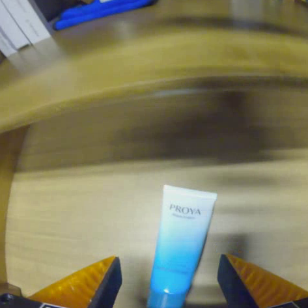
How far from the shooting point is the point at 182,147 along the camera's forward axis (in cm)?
20.5

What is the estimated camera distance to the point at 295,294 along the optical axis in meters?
0.060

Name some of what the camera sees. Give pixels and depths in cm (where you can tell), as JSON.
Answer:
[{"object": "countertop", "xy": [165, 57], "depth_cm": 11.5}, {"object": "tube", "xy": [178, 246]}]

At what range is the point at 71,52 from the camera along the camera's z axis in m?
0.154

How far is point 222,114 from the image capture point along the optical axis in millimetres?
214

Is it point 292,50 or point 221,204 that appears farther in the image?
point 221,204

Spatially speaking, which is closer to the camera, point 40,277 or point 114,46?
point 114,46

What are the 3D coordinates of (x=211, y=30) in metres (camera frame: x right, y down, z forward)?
(0.041, -0.113, 0.131)

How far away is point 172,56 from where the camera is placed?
114 millimetres

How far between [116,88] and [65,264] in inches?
7.44

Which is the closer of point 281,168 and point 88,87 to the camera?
point 88,87

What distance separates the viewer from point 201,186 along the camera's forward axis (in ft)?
0.595

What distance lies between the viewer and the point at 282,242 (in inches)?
5.34

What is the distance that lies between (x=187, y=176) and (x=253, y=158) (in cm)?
6.6

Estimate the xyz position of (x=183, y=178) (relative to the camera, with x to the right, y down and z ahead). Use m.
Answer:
(0.027, 0.026, 0.189)

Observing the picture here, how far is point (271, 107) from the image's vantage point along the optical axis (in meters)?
0.207

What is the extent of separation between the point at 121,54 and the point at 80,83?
0.037m

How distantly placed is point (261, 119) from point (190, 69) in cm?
13.5
